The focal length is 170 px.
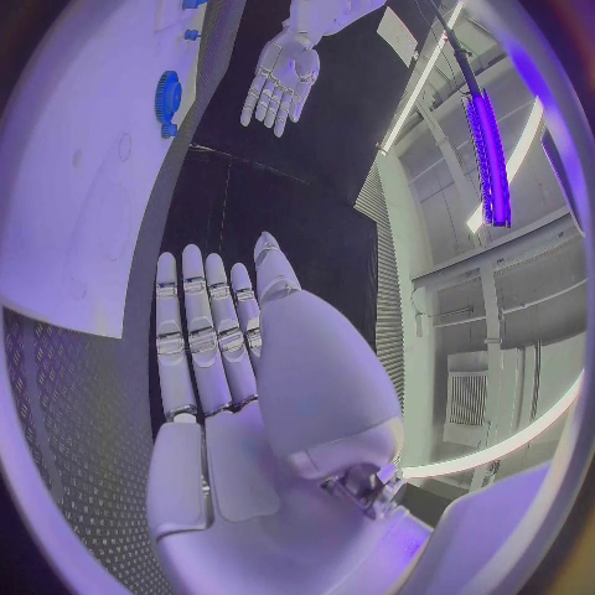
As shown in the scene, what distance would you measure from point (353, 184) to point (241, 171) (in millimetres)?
768

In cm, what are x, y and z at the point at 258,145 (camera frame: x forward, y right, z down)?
(79.8, -19.4, -69.8)

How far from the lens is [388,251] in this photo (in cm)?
151.0

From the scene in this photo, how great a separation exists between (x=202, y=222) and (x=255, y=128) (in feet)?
1.675

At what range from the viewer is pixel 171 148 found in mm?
199

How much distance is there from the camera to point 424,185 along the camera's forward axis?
1.959 m

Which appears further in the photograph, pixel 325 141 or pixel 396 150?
pixel 396 150

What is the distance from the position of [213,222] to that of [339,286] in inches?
28.68

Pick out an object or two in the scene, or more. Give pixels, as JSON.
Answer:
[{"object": "gear", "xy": [167, 94]}, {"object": "board", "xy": [88, 175]}]

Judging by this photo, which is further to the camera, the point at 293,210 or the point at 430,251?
the point at 430,251

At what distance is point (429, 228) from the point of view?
6.614ft

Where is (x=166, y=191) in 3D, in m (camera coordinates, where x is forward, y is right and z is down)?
(0.232, -0.231, -0.156)

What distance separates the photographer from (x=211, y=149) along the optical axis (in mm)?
749

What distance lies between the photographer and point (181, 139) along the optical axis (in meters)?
0.232

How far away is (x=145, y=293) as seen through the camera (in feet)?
0.689

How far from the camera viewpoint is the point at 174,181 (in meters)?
0.256

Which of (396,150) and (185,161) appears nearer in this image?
(185,161)

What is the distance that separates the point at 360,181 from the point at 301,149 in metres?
0.472
